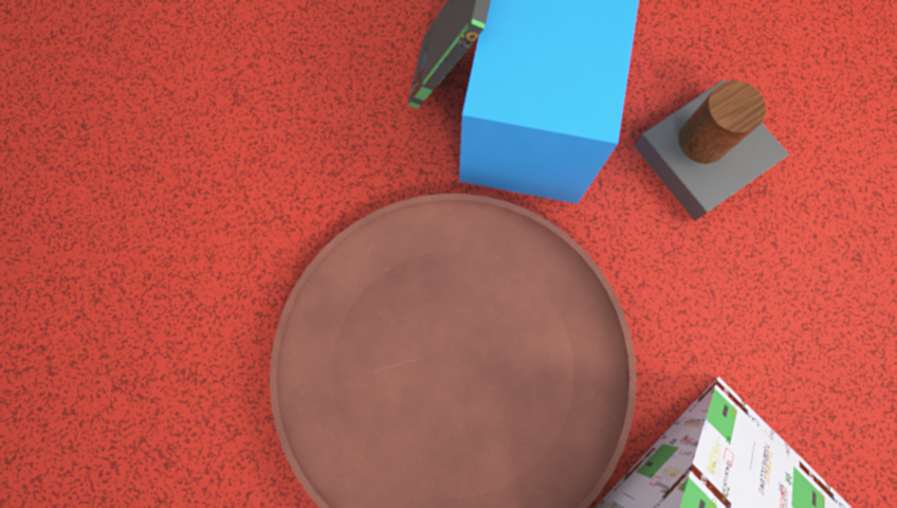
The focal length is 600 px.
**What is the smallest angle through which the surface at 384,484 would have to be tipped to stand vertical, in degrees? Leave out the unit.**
75

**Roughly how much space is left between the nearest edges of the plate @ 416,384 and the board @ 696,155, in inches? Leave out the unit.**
2.7

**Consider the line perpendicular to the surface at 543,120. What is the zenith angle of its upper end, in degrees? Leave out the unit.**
0

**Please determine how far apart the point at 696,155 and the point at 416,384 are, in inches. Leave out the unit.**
7.8

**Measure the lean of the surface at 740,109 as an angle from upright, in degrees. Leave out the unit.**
90

